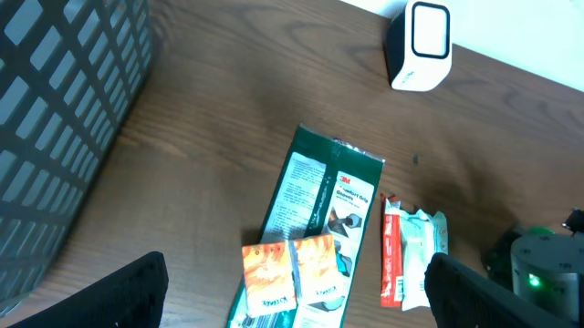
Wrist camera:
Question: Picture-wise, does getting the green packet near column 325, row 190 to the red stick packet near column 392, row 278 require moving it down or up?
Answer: Down

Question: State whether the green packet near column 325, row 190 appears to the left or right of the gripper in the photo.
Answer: Right

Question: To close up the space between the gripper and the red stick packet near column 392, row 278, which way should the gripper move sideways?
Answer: Right

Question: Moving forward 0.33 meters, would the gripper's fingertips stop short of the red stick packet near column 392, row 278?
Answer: No

